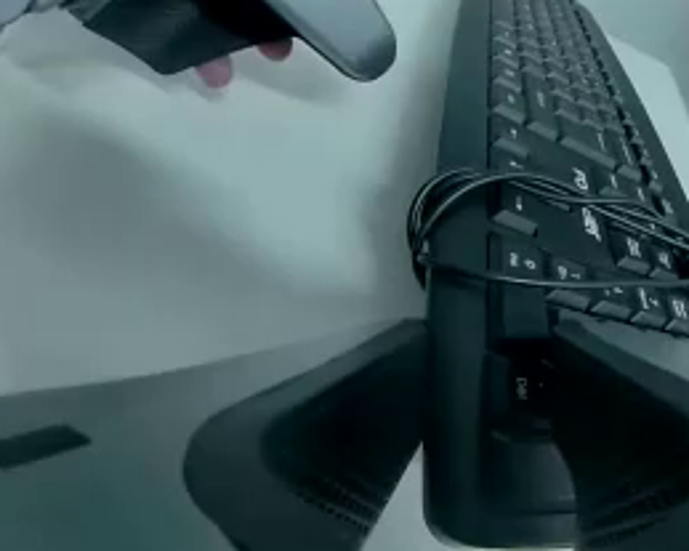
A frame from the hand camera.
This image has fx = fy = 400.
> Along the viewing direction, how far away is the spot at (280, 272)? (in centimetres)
It's 16.3 cm away.
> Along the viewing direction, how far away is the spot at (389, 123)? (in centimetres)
It's 20.8 cm away.
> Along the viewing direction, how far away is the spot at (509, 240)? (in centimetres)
It's 12.7 cm away.
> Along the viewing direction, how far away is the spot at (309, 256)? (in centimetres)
It's 16.8 cm away.
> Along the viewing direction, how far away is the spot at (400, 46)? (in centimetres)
It's 24.5 cm away.
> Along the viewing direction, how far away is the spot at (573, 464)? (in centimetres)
It's 10.4 cm away.
